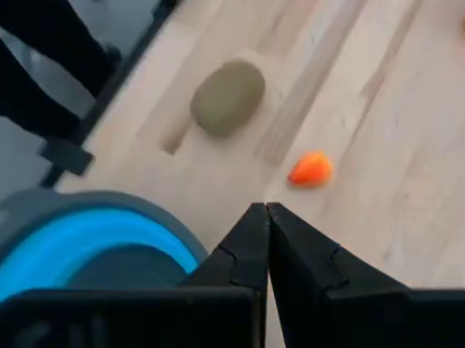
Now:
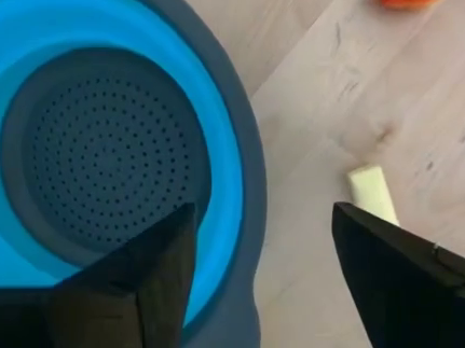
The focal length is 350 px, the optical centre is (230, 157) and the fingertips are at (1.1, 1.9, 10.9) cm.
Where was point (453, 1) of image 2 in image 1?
[344, 175]
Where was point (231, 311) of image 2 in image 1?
out of view
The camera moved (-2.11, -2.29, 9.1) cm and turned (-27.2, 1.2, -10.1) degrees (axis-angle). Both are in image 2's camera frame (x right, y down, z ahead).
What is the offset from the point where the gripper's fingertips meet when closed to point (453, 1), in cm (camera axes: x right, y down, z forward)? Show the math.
Match in image 1: (344, 175)
Lens distortion: small
Without the rotation = (344, 175) rotated by (27.2, -1.2, 10.1) degrees = (355, 23)
Parallax in x = 355 - 453 = -98 px
Pixels from centre = 355 - 230 = 125 px
Depth = (focal length · move right - pixels from centre · move ahead) / parallax = (350 · (-2.11) - 125 · 9.1) / (-98) = (-738.5 - 1137.5) / (-98) = -1876 / (-98) = 19.1 cm
Right of the camera ≈ 12.3 cm
Down from the camera ≈ -8.7 cm
Offset = (right, down, depth) - fingertips = (12.3, -8.7, 19.1) - (1.1, 1.9, 10.9) = (11.2, -10.6, 8.2) cm
Between the fingers? no
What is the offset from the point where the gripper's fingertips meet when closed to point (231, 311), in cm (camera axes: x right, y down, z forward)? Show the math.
Match in image 1: out of view, so can't triangulate
Depth by eye ≈ 13.7 cm
Right of the camera = (x - centre x) · depth / focal length = (231 - 230) · 13.7 / 350 = 0.0 cm
Down from the camera = (y - centre y) · depth / focal length = (311 - 157) · 13.7 / 350 = 6.0 cm
Offset = (right, down, depth) - fingertips = (0.0, 6.0, 13.7) - (1.1, 1.9, 10.9) = (-1.1, 4.1, 2.8) cm
Between the fingers? no
